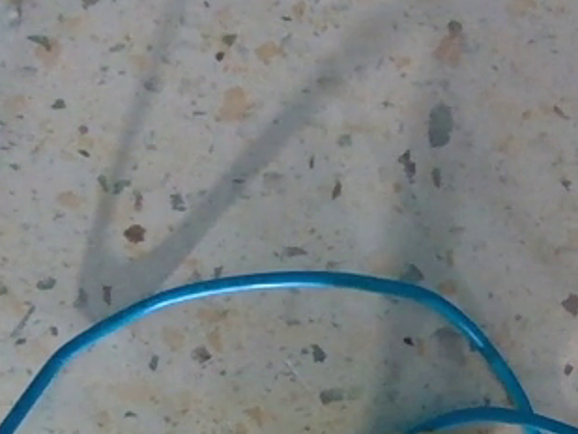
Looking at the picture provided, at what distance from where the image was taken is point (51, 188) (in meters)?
0.10

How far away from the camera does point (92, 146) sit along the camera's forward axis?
0.10 meters

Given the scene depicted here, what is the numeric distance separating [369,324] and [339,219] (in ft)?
0.05

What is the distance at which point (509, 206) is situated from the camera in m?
0.09

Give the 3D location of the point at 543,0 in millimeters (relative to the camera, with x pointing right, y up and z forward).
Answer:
(34, 29, 92)

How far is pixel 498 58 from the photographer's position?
9.2 centimetres

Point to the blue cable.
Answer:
[270,281]

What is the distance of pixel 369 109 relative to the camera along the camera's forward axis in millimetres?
94

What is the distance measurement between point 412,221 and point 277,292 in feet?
0.06

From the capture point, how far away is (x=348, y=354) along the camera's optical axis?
94 millimetres

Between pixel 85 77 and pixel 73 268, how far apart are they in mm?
24

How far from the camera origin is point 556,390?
0.09 meters

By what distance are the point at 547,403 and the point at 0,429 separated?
68 millimetres

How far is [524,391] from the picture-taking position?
0.09 m

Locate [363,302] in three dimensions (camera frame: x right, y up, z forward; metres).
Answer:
(0.010, -0.011, 0.094)
